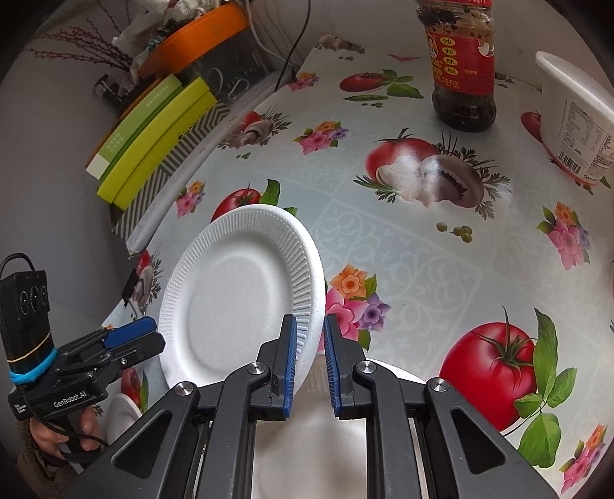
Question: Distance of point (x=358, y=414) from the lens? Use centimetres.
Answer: ~6.7 centimetres

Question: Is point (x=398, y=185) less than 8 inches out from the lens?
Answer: Yes

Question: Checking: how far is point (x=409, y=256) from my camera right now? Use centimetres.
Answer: ~14.0 centimetres

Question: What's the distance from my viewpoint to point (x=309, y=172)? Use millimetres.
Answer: ~206 millimetres

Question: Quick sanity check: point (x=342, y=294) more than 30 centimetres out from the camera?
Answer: No

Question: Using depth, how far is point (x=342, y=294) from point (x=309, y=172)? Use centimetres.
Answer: ~12.0 centimetres

